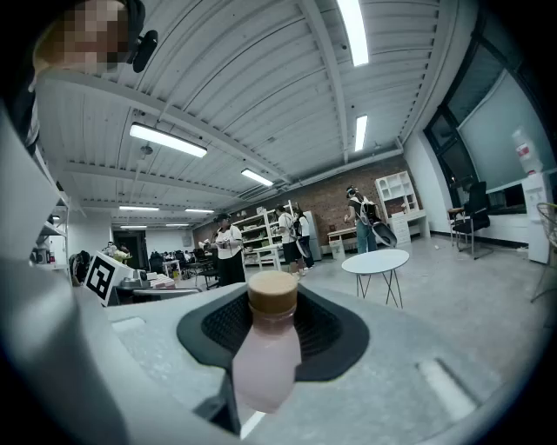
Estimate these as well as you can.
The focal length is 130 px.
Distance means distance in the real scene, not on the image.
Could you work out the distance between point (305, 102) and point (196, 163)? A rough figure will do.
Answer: 2.5 m
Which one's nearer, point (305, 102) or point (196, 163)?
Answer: point (305, 102)
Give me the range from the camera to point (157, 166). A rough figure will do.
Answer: 2.1 m
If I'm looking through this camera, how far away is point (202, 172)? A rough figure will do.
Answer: 2.9 m
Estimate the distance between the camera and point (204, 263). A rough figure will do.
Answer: 3.0 m
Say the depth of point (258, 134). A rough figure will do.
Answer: 2.2 m
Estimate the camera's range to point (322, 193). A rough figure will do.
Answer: 4.2 m
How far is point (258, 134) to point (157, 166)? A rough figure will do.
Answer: 2.2 m
